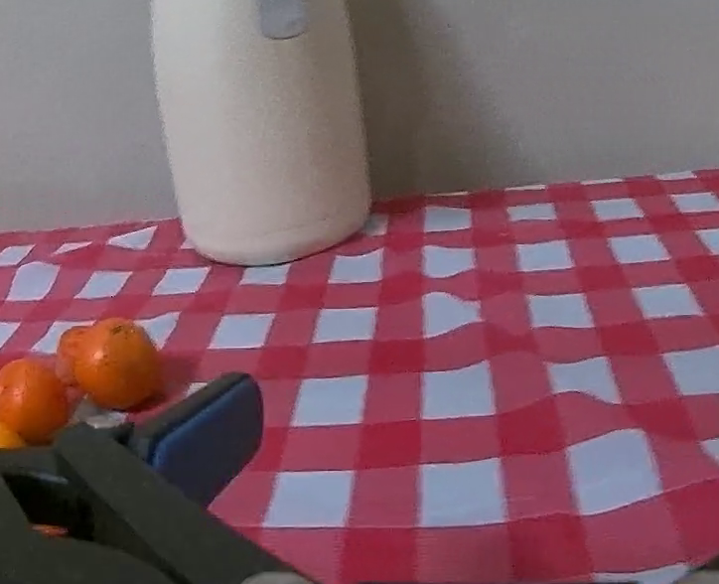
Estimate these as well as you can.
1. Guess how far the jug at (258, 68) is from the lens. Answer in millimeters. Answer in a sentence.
The jug at (258, 68) appears at a camera distance of 395 millimeters.
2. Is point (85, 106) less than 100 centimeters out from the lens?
yes
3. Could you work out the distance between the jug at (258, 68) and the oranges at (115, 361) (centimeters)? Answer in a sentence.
A straight line from the jug at (258, 68) to the oranges at (115, 361) would be 17.9 centimeters long.
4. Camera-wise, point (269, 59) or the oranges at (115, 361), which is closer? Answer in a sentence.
Looking at point (269, 59) and the oranges at (115, 361), what sits nearer the lens is the oranges at (115, 361).
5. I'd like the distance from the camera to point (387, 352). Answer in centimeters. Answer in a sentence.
In this image, the depth of point (387, 352) is roughly 34.8 centimeters.
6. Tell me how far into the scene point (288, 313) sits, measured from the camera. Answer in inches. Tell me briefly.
Point (288, 313) has a depth from the camera of 15.5 inches.
